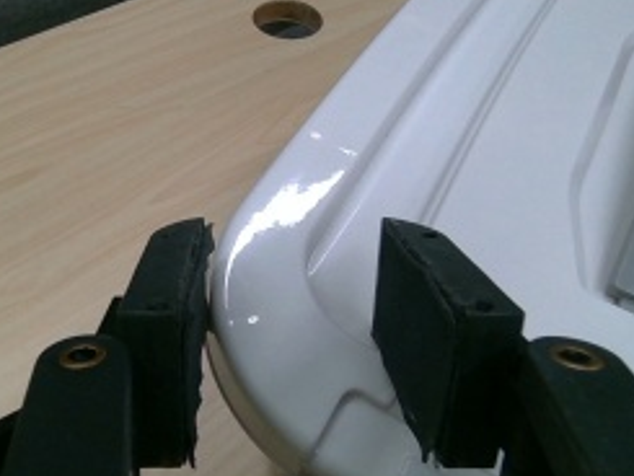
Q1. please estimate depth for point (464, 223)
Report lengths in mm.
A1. 121 millimeters.

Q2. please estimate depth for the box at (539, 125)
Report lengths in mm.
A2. 151 millimeters.

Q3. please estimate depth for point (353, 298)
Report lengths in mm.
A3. 104 millimeters.

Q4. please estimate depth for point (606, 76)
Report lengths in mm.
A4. 174 millimeters.

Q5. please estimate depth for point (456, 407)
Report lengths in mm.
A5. 75 millimeters.

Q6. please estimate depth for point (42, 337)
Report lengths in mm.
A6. 232 millimeters.

